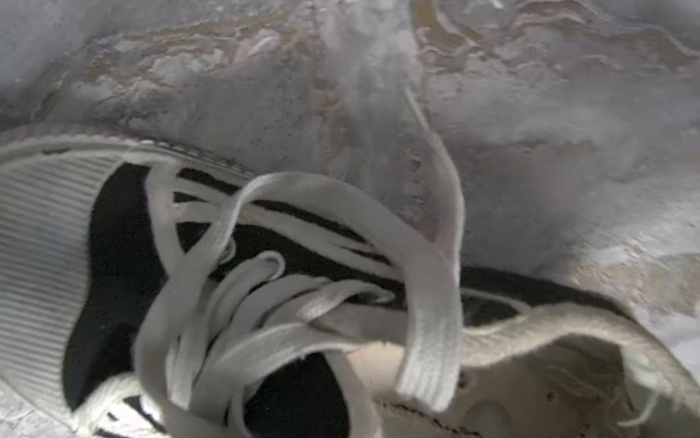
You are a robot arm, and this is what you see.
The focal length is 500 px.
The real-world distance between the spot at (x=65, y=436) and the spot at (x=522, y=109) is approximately 21.0cm.
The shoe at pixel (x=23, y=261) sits 16.4cm from the camera.
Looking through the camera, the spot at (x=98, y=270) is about 16.1cm away.
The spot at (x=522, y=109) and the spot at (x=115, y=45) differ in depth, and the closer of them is the spot at (x=115, y=45).
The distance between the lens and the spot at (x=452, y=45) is 19.1cm.
